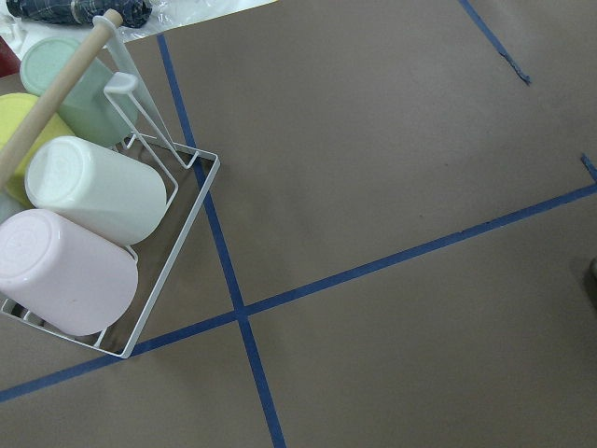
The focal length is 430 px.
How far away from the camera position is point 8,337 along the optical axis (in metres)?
0.416

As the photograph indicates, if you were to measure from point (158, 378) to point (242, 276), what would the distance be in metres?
0.120

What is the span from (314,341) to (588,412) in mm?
243

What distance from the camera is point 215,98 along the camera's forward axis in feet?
1.735

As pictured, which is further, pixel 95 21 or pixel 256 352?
pixel 256 352

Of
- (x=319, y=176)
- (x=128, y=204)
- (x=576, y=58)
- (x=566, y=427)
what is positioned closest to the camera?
(x=128, y=204)

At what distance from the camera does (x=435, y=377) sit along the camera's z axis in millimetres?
388

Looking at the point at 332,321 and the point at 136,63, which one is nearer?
the point at 332,321

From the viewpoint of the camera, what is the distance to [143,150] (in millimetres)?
498

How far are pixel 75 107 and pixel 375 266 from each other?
302 mm

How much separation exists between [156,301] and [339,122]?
0.926 ft

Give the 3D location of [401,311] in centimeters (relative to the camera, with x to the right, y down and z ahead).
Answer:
(9.8, 8.1, 41.3)

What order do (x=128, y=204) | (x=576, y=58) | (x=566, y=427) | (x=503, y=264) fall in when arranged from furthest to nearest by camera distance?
(x=576, y=58), (x=503, y=264), (x=566, y=427), (x=128, y=204)

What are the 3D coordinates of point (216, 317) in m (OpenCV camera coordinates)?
(-0.079, 0.088, 0.417)

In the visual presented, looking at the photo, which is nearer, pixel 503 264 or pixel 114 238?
pixel 114 238

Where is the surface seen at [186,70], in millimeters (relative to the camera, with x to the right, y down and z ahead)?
(-143, -198, 549)

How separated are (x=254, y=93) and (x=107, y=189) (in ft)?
0.882

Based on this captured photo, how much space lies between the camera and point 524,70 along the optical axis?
52.9cm

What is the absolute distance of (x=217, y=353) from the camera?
0.403 metres

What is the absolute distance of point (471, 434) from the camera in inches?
14.48

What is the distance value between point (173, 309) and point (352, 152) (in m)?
0.254

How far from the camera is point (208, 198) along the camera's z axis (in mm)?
471

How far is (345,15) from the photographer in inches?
22.81
